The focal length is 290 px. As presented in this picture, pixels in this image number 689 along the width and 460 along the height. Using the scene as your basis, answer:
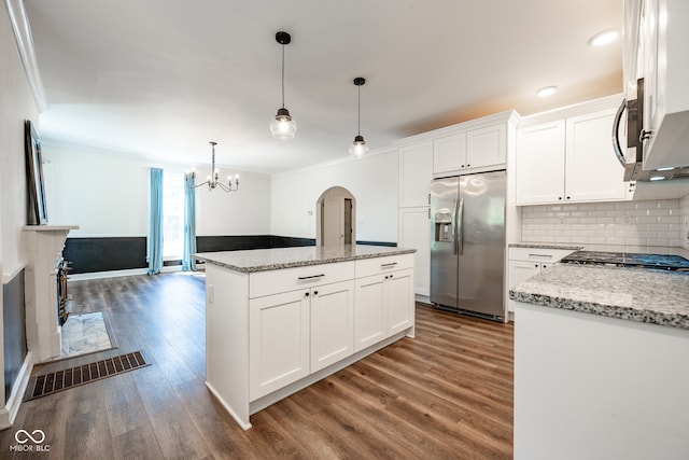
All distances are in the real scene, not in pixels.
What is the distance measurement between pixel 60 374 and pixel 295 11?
321 cm

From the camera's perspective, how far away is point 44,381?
216 cm

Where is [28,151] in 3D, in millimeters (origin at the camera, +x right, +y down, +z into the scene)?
(-2787, -693, 2570)

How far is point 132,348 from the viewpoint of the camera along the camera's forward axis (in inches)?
108

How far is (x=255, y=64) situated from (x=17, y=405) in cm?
295

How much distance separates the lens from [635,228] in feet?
9.92

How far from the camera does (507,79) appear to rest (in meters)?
2.84

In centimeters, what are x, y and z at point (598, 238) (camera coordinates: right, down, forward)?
(283, 10, 325)

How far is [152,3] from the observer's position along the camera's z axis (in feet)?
6.15

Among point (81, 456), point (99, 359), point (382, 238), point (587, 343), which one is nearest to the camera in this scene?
point (587, 343)

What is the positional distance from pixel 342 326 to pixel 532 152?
302 cm

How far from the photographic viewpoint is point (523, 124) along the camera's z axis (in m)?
3.48

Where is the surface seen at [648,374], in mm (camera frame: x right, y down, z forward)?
(795, 377, 762)

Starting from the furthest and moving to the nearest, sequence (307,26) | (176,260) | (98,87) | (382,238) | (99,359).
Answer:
(176,260) → (382,238) → (98,87) → (99,359) → (307,26)

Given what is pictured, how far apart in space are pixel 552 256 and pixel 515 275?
43 cm

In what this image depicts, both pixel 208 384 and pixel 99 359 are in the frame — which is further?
pixel 99 359

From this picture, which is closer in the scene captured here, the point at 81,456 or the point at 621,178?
the point at 81,456

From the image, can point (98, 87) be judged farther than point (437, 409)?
Yes

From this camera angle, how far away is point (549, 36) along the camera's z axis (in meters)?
2.19

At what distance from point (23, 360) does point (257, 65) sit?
2.98 m

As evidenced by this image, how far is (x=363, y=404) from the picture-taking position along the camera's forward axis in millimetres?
1896

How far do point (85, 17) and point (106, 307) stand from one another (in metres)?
3.53

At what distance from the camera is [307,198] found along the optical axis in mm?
7250
